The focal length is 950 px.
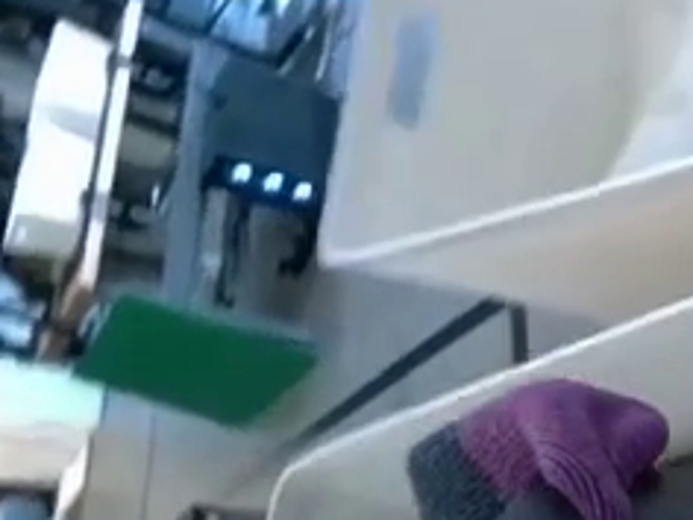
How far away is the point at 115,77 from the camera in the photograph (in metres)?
3.612

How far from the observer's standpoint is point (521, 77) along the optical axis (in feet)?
2.178

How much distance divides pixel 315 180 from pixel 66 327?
1.023m

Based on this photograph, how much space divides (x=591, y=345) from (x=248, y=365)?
334.7 centimetres

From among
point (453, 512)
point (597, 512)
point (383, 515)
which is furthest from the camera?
point (383, 515)

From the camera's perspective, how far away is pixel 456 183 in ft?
2.050

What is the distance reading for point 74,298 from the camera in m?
3.440

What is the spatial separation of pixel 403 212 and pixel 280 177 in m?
3.045

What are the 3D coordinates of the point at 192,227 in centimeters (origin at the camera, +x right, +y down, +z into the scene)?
(-52.4, -10.5, 354.5)

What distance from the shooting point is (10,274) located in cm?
350.3

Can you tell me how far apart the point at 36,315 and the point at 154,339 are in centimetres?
41.8

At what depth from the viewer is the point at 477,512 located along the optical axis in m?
0.105

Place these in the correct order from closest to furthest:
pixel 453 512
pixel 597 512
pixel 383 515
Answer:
pixel 597 512 → pixel 453 512 → pixel 383 515

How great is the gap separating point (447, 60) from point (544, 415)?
56.7 centimetres

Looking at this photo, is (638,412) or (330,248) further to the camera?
(330,248)

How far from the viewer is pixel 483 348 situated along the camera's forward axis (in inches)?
100.01

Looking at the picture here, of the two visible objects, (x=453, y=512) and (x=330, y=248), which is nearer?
(x=453, y=512)

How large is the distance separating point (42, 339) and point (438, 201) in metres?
3.216

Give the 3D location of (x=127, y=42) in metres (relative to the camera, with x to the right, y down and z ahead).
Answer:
(-0.765, -0.776, 3.723)

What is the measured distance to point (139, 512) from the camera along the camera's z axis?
13.088 ft

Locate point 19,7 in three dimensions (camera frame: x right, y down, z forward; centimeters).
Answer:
(-120.2, -93.9, 395.1)

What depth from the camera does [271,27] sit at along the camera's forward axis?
4479 mm
